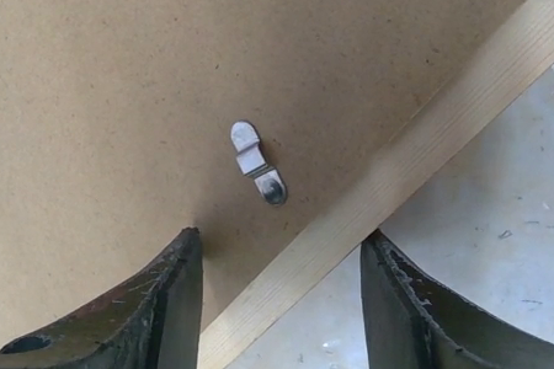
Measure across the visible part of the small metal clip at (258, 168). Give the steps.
Real size ≈ 2.6 cm
Endpoints: (234, 123), (277, 204)
Size in the image = √((277 − 234)² + (204 − 123)²) = 92 px
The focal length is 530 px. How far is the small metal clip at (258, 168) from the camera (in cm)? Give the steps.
Distance from the camera = focal length × real size / size in the image = 530 × 2.6 / 92 = 15.0 cm
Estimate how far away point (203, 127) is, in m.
0.157
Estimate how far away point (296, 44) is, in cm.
13.6
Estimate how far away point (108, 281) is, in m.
0.196
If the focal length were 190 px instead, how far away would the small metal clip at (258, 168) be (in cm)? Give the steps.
Distance from the camera = focal length × real size / size in the image = 190 × 2.6 / 92 = 5.4 cm
